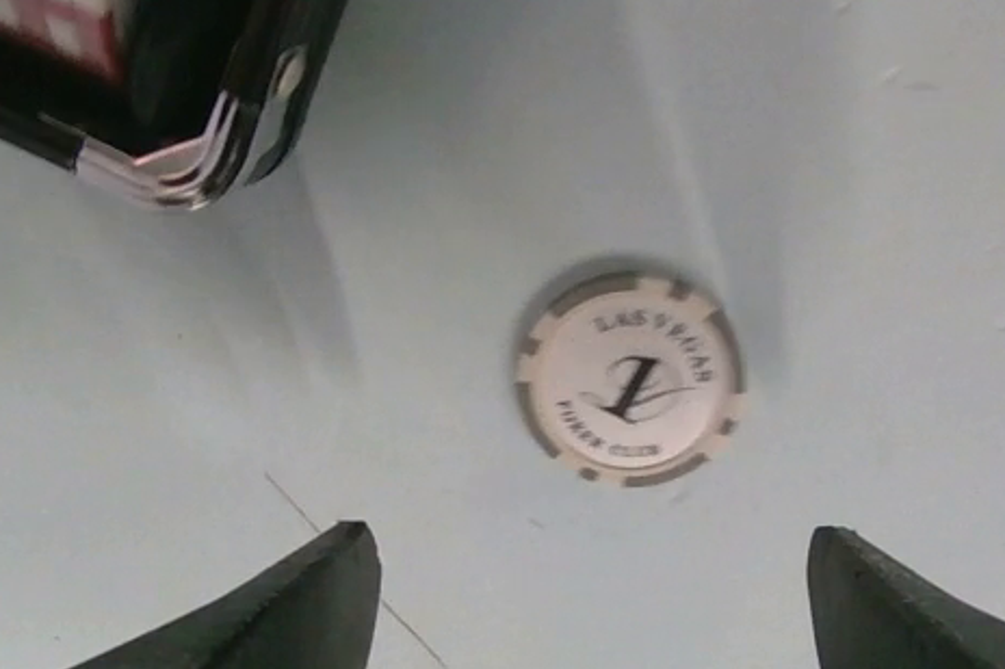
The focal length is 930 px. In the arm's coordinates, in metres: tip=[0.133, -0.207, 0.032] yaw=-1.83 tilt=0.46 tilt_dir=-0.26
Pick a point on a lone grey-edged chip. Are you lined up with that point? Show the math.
Lone grey-edged chip: at (633, 375)
Where the gripper would land: (584, 473)
Offset right in the image ≈ 0.008 m
Offset up in the image ≈ 0.020 m
Image right, in the arm's axes = (cos(yaw), sin(yaw)) = (cos(-1.83), sin(-1.83)) = (-0.256, -0.967)
Image up, in the arm's axes = (-sin(yaw), cos(yaw)) = (0.967, -0.256)
Move = offset right × image right + offset up × image up = 0.008 × (-0.256, -0.967) + 0.020 × (0.967, -0.256) = (0.017, -0.013) m
New position = tip + move = (0.133, -0.207) + (0.017, -0.013) = (0.150, -0.220) m
Length of the move = √(0.017² + (-0.013)²) = 0.021 m
Lined up (within 0.02 m)? 0.021 ≥ 0.02, so no
